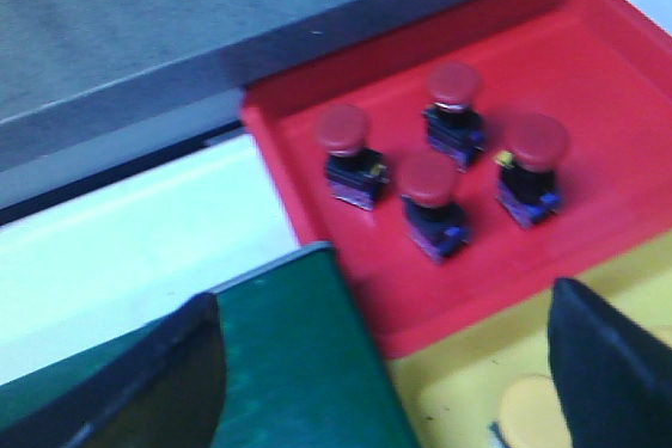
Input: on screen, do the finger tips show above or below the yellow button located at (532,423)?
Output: above
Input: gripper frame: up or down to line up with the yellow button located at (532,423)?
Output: down
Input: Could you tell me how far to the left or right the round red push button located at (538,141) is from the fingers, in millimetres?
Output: right 91 mm
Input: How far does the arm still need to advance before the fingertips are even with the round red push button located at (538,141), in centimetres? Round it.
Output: 24 cm
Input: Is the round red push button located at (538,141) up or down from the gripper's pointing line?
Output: down
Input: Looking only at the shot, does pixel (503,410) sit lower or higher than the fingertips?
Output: lower
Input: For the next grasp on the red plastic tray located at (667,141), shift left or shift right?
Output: right
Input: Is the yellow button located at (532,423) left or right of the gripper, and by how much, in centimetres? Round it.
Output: right 6 cm
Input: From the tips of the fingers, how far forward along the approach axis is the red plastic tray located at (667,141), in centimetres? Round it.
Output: 32 cm
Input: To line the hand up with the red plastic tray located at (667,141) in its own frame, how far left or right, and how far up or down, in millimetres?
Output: right 206 mm, down 62 mm
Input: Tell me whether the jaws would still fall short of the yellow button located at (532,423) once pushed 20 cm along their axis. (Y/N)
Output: N
